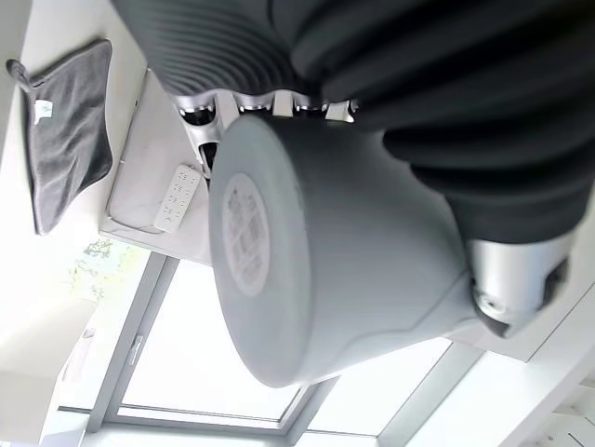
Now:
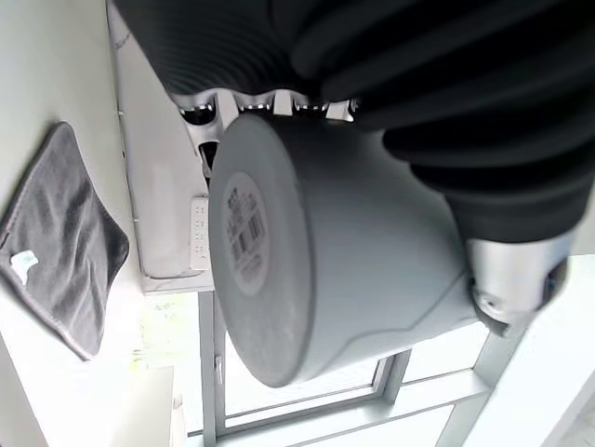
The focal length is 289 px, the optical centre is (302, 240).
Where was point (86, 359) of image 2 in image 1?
[37, 231]
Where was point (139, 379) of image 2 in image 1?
[60, 302]
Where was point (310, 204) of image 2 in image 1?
moved
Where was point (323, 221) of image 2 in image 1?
moved
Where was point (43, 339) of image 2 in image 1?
[21, 180]
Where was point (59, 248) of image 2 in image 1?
[64, 124]
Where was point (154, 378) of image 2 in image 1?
[74, 307]
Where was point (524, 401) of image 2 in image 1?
out of view
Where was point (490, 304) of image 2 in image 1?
on the gripper
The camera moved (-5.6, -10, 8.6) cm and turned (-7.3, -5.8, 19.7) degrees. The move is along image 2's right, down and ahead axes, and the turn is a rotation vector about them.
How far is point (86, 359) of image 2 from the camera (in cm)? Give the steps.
Same point in image 1: (37, 231)
Lens distortion: small
With the camera's turn undone = (37, 231) rotated by (7.3, 5.8, -19.7) degrees = (93, 275)
Disparity in y = 275 - 359 = -84 px
Pixels from centre = 275 - 240 = 35 px
Depth = (focal length × move down - pixels from centre × move ahead) / disparity = (289 × (-10) - 35 × 8.6) / (-84) = (-2890 - 301) / (-84) = -3191 / (-84) = 38.0 cm
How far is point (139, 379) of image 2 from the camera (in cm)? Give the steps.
Same point in image 1: (60, 302)
Lens distortion: small
With the camera's turn undone = (60, 302) rotated by (7.3, 5.8, -19.7) degrees = (137, 327)
Disparity in y = 327 - 379 = -52 px
Pixels from centre = 327 - 240 = 87 px
Depth = (focal length × move down - pixels from centre × move ahead) / disparity = (289 × (-10) - 87 × 8.6) / (-52) = (-2890 - 748.2) / (-52) = -3638.2 / (-52) = 70.0 cm
